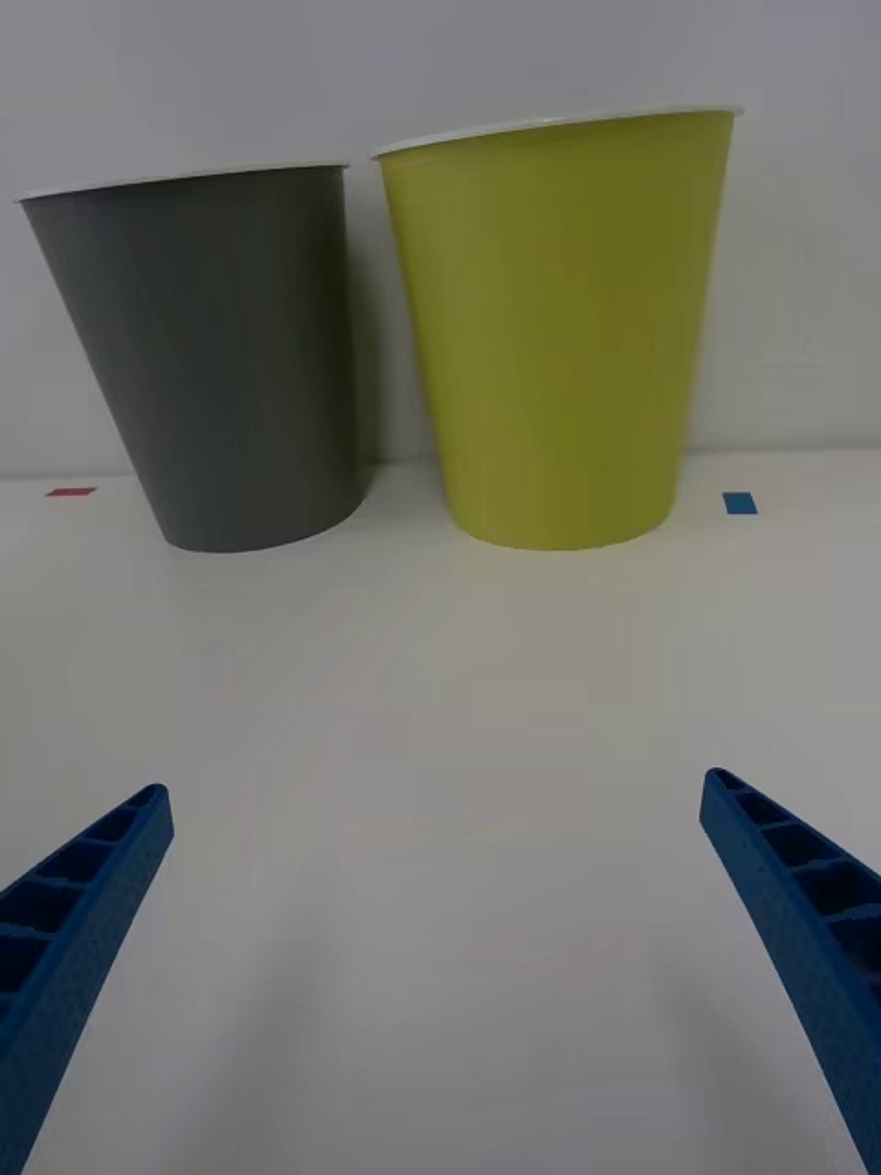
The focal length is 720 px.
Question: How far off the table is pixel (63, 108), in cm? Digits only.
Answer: 28.3

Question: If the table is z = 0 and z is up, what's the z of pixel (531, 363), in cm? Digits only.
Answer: 11.9

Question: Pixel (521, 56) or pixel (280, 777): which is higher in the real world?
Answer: pixel (521, 56)

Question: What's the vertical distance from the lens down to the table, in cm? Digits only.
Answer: 20.8

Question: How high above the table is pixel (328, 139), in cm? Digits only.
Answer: 24.5

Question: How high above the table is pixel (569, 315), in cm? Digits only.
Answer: 14.3

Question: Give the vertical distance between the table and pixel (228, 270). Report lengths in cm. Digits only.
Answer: 17.9

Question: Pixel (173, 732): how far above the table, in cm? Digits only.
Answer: 0.0

